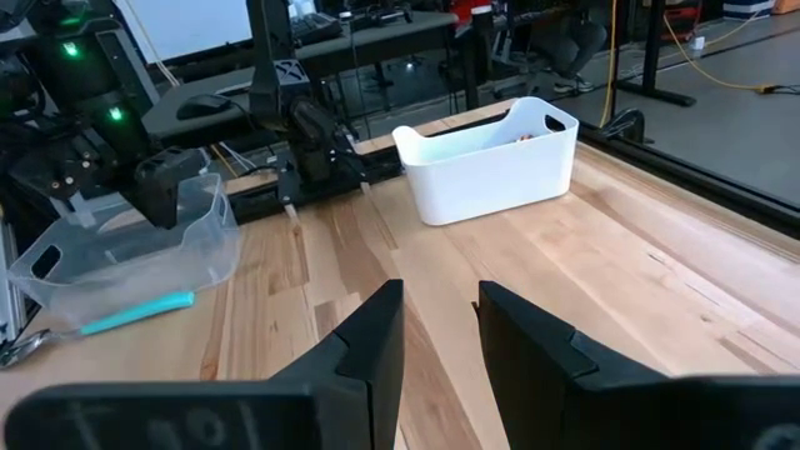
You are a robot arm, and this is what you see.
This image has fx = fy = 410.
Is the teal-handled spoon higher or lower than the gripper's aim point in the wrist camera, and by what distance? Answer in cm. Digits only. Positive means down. +16.4
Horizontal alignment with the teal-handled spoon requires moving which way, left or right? left
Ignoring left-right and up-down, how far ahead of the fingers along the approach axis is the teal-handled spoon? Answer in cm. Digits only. 26.5
